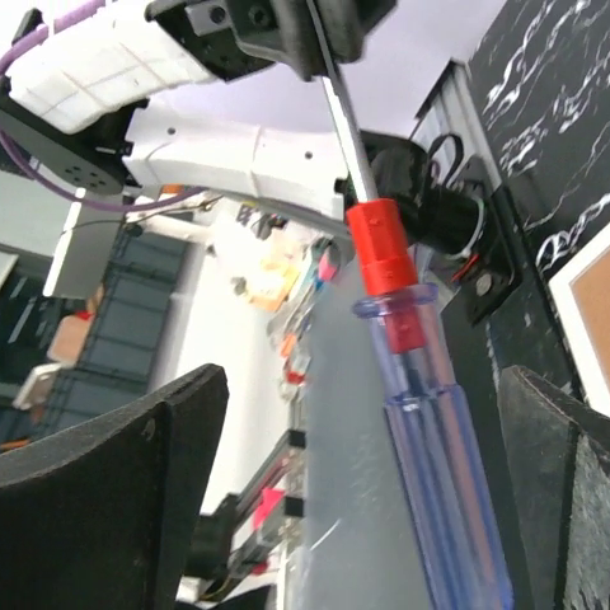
the screwdriver @ <430, 426> lateral offset ... 1.8cm to the right.
range to the screwdriver @ <430, 426> ... 14.0cm.
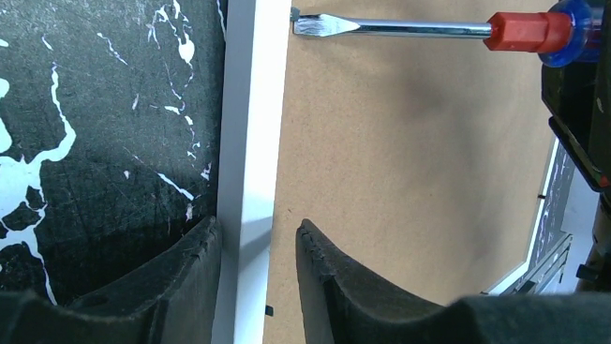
the brown board @ <417, 139> lateral offset ... 9.0cm to the right.
range to the screwdriver @ <558, 32> ... 14.2cm.
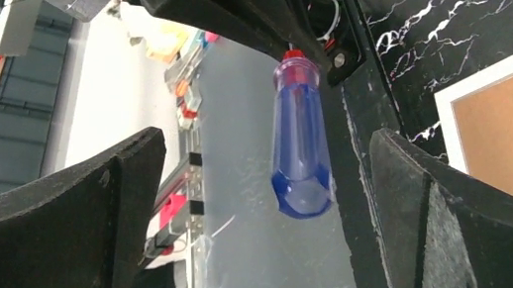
the screwdriver @ <303, 182> lateral offset ... 1.3cm to the right.
range to the screwdriver @ <303, 182> ... 13.8cm.
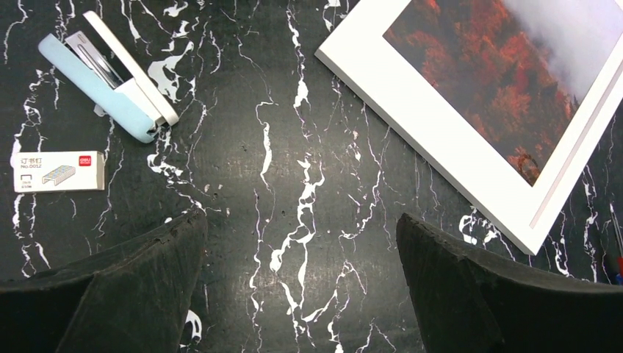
the little white box @ <48, 172> lateral offset ... 19.4cm to the left.
range to the little white box @ <48, 172> ... 23.9cm.
